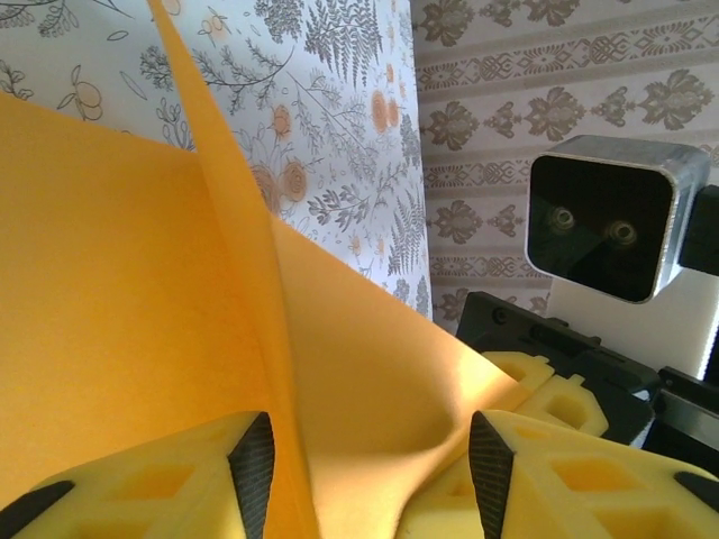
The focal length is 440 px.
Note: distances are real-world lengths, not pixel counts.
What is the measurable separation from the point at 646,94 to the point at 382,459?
2.001 ft

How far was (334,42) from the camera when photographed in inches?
13.38

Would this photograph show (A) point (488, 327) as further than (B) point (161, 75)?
No

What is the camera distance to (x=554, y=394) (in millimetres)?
121

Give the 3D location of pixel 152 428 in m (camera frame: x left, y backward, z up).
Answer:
(0.083, -0.171, -0.062)

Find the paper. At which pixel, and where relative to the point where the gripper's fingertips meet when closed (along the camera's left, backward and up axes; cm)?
(146, 303), offset (8.7, -7.8, 2.1)

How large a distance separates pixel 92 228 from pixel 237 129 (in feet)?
0.351

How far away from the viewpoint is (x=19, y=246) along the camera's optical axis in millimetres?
138

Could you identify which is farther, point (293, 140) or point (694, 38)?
point (694, 38)

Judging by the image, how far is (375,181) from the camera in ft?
1.385

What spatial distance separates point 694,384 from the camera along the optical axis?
0.131 m

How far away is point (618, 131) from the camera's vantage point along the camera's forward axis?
0.552 meters

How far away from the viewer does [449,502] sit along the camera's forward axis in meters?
0.096

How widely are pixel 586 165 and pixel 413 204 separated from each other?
1.362 feet

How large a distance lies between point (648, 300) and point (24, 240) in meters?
0.192

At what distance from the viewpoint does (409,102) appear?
515mm

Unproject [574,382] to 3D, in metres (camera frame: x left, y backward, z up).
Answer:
(-0.060, -0.124, -0.032)

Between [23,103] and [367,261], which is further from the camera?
[367,261]
